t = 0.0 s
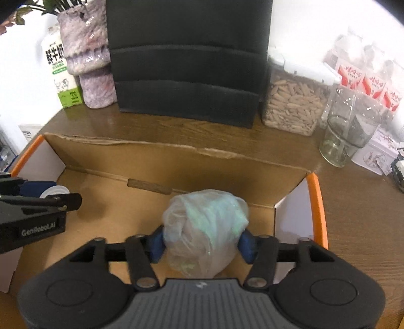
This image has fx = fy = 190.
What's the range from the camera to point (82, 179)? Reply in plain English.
Its depth is about 22.3 centimeters.
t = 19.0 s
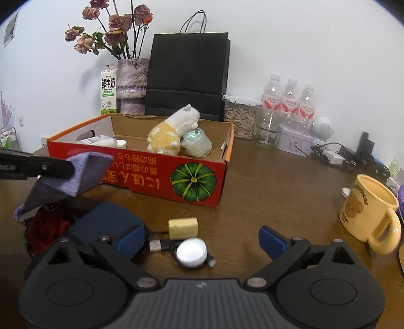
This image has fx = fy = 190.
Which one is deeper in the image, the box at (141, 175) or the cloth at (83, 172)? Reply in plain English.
I'd go with the box.
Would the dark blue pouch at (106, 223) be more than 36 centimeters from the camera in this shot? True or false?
false
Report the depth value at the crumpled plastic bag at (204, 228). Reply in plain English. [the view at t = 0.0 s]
It's about 10.8 centimeters away.
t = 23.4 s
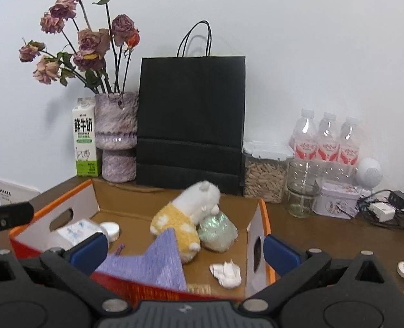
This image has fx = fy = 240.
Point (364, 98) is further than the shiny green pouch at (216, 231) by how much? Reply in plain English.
Point (364, 98) sits 17.7 centimeters further back.
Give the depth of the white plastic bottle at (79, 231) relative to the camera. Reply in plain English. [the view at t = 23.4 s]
It's roughly 31.1 centimeters from the lens.
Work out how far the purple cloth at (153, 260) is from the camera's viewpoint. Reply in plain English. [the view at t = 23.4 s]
Roughly 28.5 centimeters from the viewpoint.
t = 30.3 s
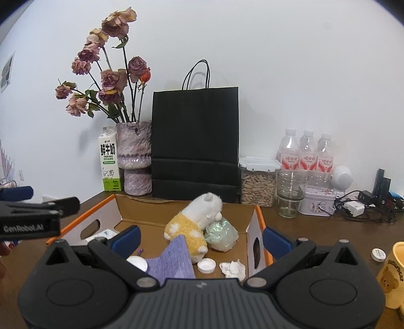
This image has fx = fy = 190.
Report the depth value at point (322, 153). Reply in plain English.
I'd estimate 49.2 centimeters.
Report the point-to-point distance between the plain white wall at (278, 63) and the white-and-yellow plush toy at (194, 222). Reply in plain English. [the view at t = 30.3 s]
Estimated: 53.3 centimeters.
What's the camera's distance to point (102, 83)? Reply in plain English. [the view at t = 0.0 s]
About 30.4 centimeters.
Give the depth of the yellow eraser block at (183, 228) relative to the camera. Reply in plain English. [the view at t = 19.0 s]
Roughly 19.4 centimeters.
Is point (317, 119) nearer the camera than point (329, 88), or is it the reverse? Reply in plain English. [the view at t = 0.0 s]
Point (329, 88) is nearer.
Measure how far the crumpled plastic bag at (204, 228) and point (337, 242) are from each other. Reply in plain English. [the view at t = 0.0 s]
Approximately 17.9 centimeters.
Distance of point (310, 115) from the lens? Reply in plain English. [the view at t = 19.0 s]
Roughly 51.9 centimeters from the viewpoint.
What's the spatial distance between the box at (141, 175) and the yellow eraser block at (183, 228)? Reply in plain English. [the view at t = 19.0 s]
They're about 10.1 centimeters apart.
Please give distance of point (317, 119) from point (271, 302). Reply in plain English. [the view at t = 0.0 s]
29.7 centimeters or so.
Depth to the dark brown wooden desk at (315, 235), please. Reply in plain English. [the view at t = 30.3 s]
36.5 centimeters, roughly.
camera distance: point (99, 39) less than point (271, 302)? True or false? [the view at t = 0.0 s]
false
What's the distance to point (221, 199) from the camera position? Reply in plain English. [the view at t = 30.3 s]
Roughly 52.5 centimeters from the viewpoint.
